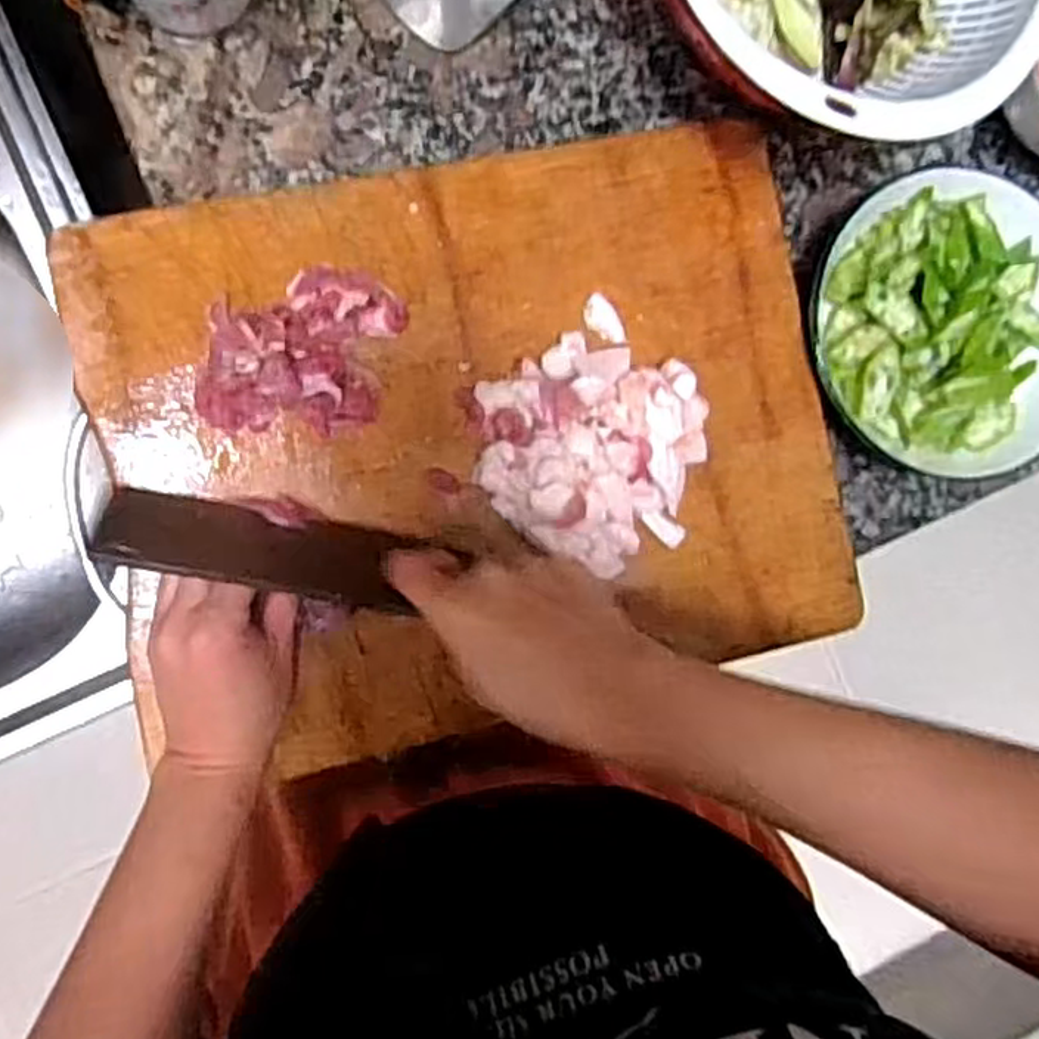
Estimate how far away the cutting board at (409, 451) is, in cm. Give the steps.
Opposite edges: (107, 457), (798, 298)
Actual span ≈ 37.4 cm
Apparent span = sqrt((798 - 107)^2 + (457 - 298)^2) = 709 px
Focal length ≈ 970 px
Depth = focal length * actual span / apparent span = 970 * 37.4 / 709 = 51.2 cm
